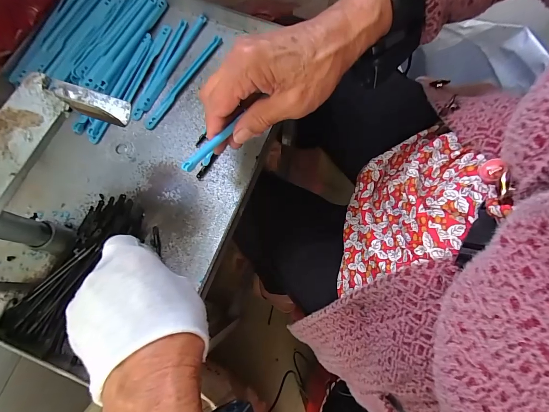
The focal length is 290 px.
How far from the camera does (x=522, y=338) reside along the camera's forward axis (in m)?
0.130

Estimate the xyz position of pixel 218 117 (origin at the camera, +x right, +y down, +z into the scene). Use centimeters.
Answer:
(-4.8, -7.5, 24.8)

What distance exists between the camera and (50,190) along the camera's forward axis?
313 millimetres

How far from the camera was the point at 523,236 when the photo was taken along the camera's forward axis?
15.6 centimetres

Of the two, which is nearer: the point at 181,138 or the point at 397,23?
the point at 397,23

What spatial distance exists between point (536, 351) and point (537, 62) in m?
0.724

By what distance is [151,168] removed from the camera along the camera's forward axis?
31.9 centimetres

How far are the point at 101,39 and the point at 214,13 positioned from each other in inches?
5.39

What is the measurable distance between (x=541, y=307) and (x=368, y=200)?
0.671ft

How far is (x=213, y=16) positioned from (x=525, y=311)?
415mm

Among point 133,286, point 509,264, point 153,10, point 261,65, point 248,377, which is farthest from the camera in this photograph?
point 248,377

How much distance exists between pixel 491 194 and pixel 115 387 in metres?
0.299

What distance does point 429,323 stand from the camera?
0.785 ft

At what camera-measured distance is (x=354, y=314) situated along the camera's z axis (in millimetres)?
317

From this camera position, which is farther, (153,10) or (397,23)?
(153,10)

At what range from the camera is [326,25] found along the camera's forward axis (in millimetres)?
223

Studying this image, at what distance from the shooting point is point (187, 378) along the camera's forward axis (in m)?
0.170

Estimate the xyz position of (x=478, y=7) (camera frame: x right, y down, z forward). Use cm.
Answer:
(17.7, -17.3, 25.6)

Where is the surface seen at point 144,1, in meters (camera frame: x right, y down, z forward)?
(-0.158, -0.250, 0.359)

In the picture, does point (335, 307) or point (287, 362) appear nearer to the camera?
point (335, 307)

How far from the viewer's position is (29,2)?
317 millimetres

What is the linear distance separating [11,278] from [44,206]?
0.243ft

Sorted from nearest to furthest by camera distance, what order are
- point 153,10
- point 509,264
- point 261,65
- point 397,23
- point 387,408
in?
point 509,264 < point 261,65 < point 397,23 < point 387,408 < point 153,10
